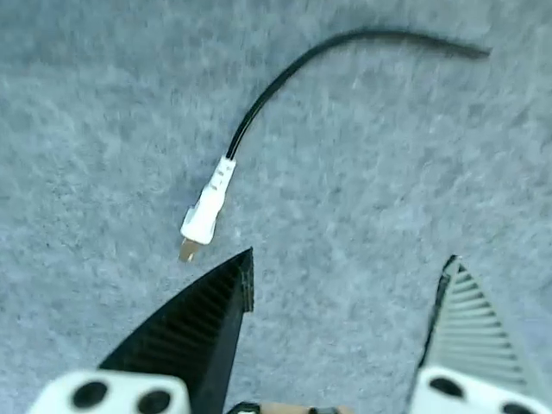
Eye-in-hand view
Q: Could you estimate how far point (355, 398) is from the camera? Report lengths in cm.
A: about 25.3 cm
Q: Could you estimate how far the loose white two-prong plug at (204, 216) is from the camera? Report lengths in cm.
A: about 17.0 cm
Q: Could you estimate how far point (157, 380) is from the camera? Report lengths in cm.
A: about 7.7 cm
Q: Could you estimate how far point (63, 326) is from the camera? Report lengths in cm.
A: about 22.7 cm
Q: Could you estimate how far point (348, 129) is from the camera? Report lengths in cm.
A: about 17.0 cm
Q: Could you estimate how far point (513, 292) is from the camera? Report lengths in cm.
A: about 21.0 cm
